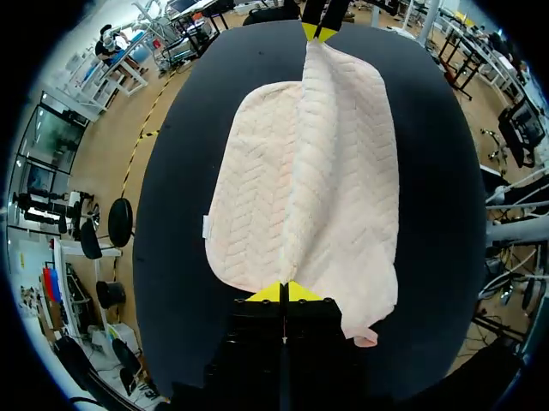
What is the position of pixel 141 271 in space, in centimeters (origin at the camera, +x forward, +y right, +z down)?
(25.0, -26.1, 11.0)

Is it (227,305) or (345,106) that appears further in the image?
(227,305)

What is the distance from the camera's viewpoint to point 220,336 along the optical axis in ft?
0.705

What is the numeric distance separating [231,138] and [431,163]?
1.039 feet

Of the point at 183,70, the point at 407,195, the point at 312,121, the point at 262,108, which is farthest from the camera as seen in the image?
the point at 183,70

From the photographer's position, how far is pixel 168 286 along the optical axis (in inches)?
9.34

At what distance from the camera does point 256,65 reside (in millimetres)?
283

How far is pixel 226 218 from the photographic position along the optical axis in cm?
23.6

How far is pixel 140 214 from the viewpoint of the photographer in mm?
264

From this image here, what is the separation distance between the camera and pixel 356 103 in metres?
0.186

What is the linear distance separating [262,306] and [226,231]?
0.168 metres

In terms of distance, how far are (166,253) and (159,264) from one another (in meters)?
0.029

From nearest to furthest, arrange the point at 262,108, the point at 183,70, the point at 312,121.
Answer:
the point at 312,121, the point at 262,108, the point at 183,70

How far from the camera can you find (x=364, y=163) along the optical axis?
18.2 cm

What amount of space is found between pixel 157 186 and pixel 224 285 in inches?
8.17

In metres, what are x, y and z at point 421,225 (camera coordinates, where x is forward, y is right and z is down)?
(0.198, 0.195, 0.019)

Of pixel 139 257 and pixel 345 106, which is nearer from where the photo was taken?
pixel 345 106

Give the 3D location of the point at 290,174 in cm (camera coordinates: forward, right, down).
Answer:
(23.4, 1.1, -4.9)

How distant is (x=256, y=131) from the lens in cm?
24.7

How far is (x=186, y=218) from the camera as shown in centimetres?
24.5

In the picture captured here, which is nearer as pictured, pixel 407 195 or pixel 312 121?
pixel 312 121

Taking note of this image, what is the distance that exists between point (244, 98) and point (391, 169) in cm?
24.9

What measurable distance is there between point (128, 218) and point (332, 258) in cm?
103.6
